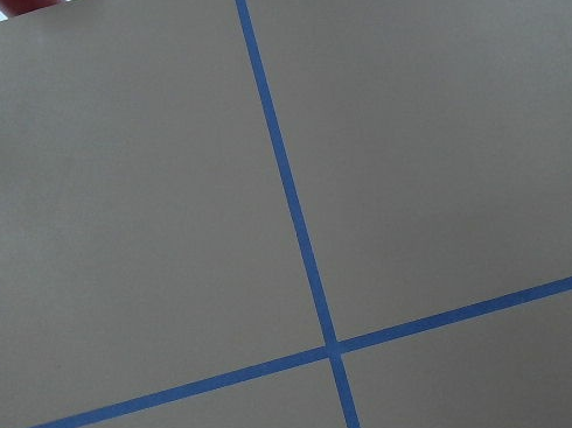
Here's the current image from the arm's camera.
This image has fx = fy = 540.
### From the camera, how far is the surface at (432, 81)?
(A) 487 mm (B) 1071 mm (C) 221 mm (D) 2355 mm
(A)

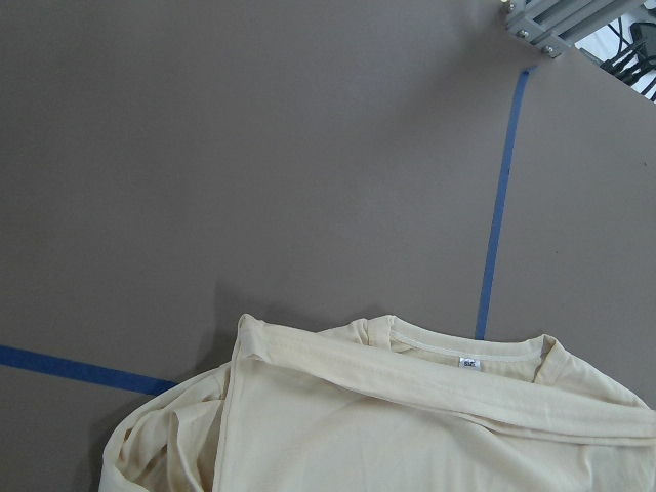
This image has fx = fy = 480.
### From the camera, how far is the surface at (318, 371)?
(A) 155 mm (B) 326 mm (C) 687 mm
(B)

